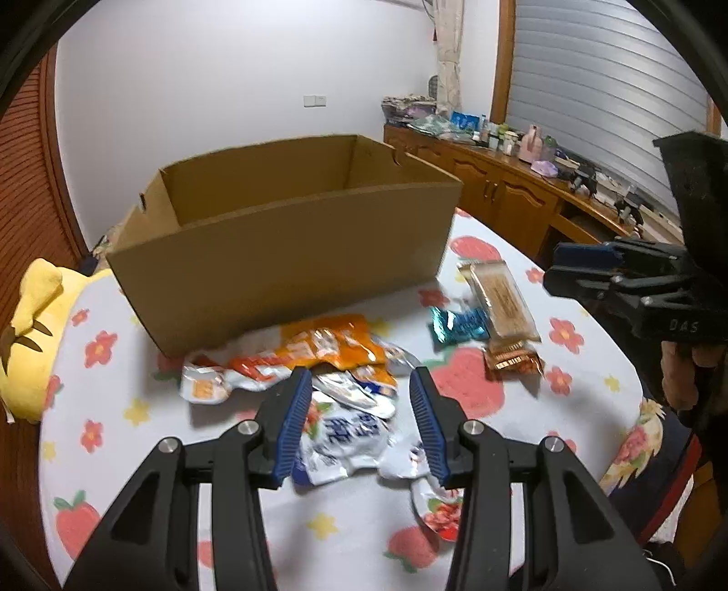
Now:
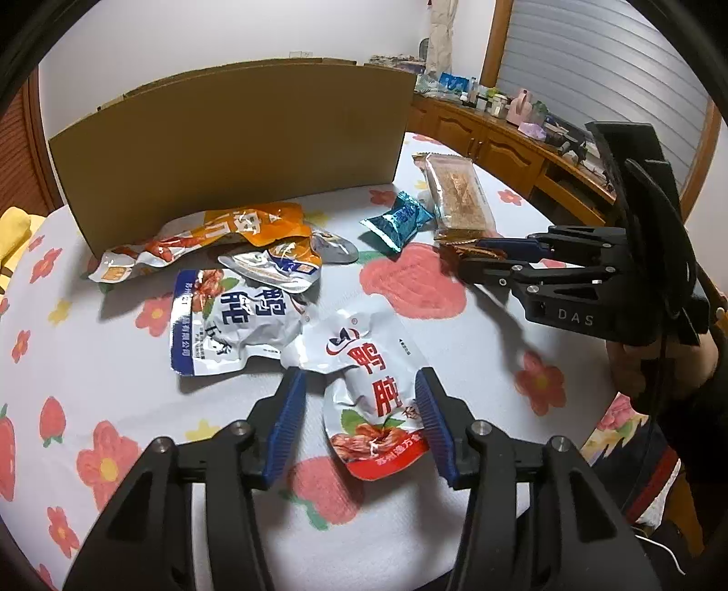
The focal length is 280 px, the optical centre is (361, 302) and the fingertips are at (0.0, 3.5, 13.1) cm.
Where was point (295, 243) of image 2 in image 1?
[373, 367]
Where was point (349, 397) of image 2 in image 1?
[431, 490]
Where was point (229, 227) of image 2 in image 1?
[310, 349]
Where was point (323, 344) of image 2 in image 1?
[407, 454]
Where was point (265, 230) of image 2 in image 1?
[345, 353]
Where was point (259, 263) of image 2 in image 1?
[345, 385]
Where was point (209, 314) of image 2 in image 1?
[315, 435]
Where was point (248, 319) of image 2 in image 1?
[349, 439]
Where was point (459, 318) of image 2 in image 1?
[499, 414]
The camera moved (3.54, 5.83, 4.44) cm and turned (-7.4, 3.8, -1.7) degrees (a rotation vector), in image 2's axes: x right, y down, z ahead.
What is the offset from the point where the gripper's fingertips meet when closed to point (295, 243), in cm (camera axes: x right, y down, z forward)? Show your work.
In image 1: (373, 367)
Lens distortion: small
With the camera's turn undone = (373, 367) rotated by (7.4, -3.8, 1.7) degrees = (353, 330)
Disparity in y = 330 - 243 = 87 px
Pixels from centre = 330 - 302 = 28 px
Depth = (focal length * move down - pixels from centre * move ahead) / disparity = (280 * 5.83 - 28 * 4.44) / 87 = (1632.4 - 124.32) / 87 = 1508.08 / 87 = 17.3 cm
Right of the camera ~ -4.3 cm
Down from the camera ~ -3.8 cm
Offset = (right, down, depth) - fingertips = (-4.3, -3.8, 17.3) - (0.0, 3.5, 13.1) = (-4.3, -7.3, 4.2) cm
Would closing now pinch that exact spot? no
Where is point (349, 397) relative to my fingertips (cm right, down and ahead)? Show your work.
In image 1: (431, 490)
Lens distortion: too large to triangulate
Estimated depth ~ 12.0 cm
Right of the camera ~ -0.6 cm
Down from the camera ~ 4.2 cm
Offset = (right, down, depth) - fingertips = (-0.6, 4.2, 12.0) - (0.0, 3.5, 13.1) = (-0.6, 0.7, -1.1) cm
Would closing now pinch that exact spot? yes
